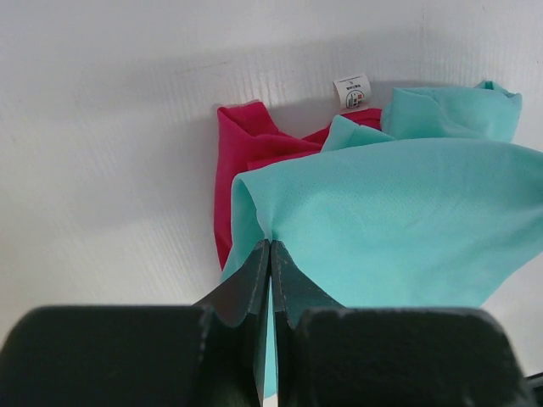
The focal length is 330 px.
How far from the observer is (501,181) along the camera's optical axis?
0.532ft

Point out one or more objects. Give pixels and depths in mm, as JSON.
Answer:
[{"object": "neck label", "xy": [354, 90], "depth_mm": 249}]

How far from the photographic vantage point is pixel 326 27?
0.24 metres

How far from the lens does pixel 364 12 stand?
9.30 inches

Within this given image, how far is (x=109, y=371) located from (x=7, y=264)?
0.30m

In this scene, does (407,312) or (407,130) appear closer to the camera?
(407,312)

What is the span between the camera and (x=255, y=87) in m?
0.24

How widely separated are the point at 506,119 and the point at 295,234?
20.3 cm

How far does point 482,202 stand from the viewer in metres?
0.16

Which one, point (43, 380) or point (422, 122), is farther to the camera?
point (422, 122)

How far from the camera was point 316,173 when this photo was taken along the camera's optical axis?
0.15 m

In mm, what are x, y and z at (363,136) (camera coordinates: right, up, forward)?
(51, 41, 191)

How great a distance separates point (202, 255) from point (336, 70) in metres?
0.18

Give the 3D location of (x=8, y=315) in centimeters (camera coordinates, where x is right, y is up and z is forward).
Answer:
(-22.2, -8.9, 27.5)

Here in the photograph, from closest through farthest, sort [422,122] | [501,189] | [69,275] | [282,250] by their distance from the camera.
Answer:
1. [282,250]
2. [501,189]
3. [422,122]
4. [69,275]

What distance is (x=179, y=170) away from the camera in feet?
0.84

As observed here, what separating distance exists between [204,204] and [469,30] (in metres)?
0.25

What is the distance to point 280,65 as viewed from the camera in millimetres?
240
